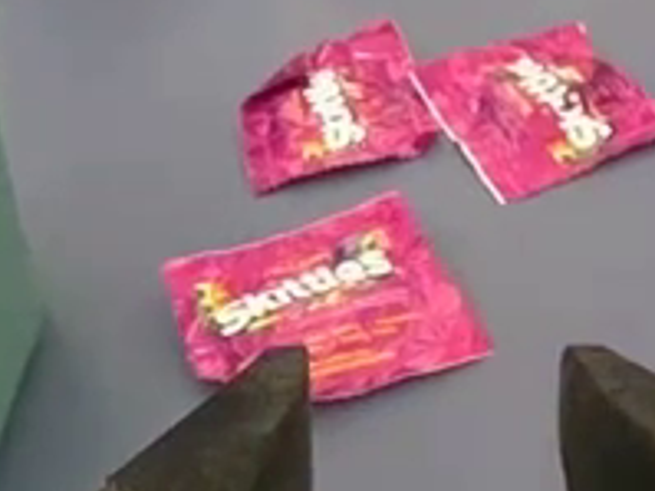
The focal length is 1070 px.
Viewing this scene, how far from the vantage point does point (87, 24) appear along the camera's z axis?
509mm

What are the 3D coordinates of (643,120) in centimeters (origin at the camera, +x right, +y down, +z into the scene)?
(11.3, -4.5, 37.7)

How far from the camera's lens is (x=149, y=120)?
43.6 cm

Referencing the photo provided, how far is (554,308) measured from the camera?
1.050 ft

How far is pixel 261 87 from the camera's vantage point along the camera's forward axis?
0.426 metres

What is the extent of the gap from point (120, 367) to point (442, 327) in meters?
0.101

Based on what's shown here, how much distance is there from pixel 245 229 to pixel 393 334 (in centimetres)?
8.0

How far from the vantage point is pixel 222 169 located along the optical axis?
403mm

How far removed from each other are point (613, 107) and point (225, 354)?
0.557 ft

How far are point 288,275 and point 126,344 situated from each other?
5.6cm

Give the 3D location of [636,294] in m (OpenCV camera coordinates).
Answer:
(0.092, 0.015, 0.318)

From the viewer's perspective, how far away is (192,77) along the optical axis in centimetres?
45.7

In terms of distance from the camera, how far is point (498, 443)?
0.286 metres

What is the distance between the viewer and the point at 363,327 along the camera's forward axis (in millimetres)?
320

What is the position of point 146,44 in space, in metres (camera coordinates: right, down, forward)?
(-0.082, -0.091, 0.484)

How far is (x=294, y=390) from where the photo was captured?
9.4cm

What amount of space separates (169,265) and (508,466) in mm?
130
